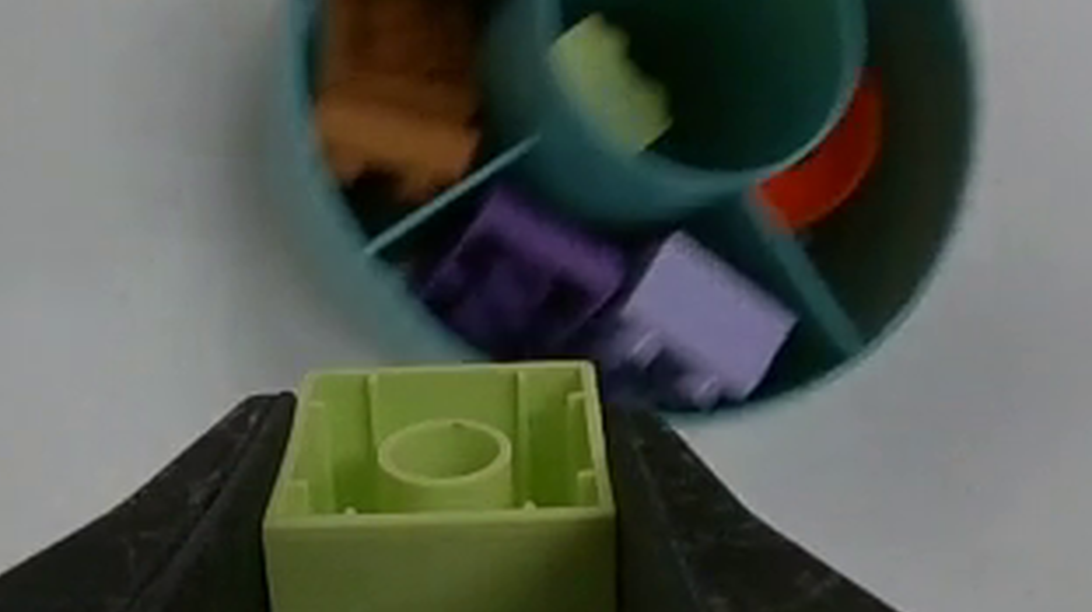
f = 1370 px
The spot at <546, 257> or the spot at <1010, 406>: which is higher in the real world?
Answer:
the spot at <546, 257>
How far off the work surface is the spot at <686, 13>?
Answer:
7.3 cm
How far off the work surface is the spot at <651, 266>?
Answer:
9.1 cm
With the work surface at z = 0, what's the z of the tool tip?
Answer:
19.7 cm
